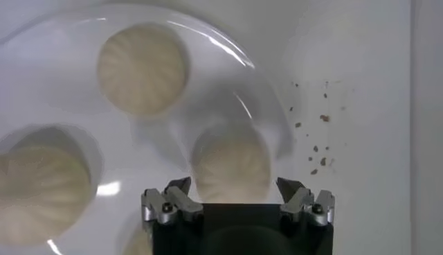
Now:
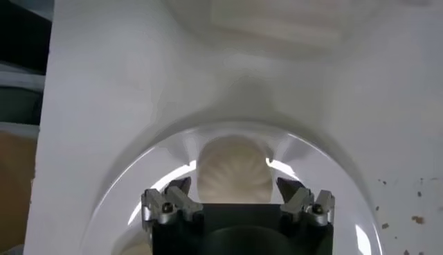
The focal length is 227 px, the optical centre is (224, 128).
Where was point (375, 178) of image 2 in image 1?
[288, 81]
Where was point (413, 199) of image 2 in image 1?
[321, 100]
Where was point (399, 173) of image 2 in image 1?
[309, 76]
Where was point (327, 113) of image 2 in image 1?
[241, 17]
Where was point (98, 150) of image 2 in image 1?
out of view
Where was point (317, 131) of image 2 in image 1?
[232, 33]
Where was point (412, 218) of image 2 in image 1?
[320, 117]
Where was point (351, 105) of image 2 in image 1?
[264, 10]
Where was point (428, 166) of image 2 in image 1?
[332, 70]
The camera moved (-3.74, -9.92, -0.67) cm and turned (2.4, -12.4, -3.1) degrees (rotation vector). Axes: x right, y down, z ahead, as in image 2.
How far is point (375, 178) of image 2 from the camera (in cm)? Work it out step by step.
Same point in image 1: (288, 81)
Lens distortion: small
Corrected for the turn = (288, 81) rotated by (-2.4, 12.4, 3.1) degrees = (347, 92)
Shift in y = 92 - 178 = -86 px
Pixels from centre = 92 - 128 = -36 px
Depth = (focal length * move down - pixels from centre * move ahead) / shift = (227 * (-9.92) - (-36) * (-0.67)) / (-86) = (-2251.84 - 24.12) / (-86) = -2275.96 / (-86) = 26.5 cm
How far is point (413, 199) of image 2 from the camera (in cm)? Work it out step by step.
Same point in image 1: (321, 100)
Lens distortion: small
Corrected for the turn = (321, 100) rotated by (-2.4, 12.4, 3.1) degrees = (387, 114)
Shift in y = 114 - 199 = -85 px
Pixels from centre = 114 - 128 = -14 px
Depth = (focal length * move down - pixels from centre * move ahead) / shift = (227 * (-9.92) - (-14) * (-0.67)) / (-85) = (-2251.84 - 9.38) / (-85) = -2261.22 / (-85) = 26.6 cm
